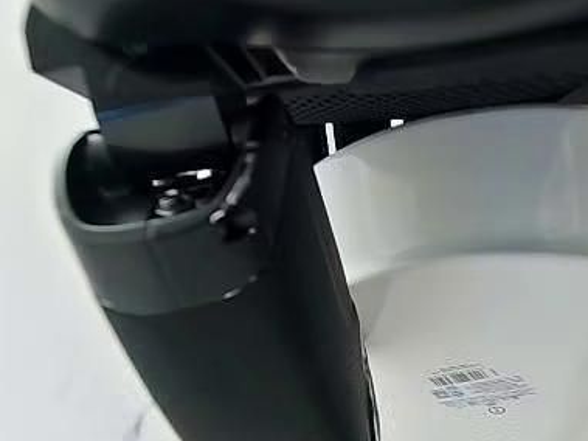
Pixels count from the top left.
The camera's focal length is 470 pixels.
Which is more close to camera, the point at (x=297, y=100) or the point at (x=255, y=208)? The point at (x=255, y=208).
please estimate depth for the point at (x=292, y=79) 6.2 cm.
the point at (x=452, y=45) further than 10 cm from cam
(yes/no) No.
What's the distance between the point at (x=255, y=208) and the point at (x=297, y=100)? 3.0 cm.
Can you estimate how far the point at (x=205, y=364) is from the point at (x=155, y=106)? 3.2 cm.
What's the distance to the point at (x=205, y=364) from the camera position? 6.1 cm.
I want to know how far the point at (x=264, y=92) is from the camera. 6.5 cm.
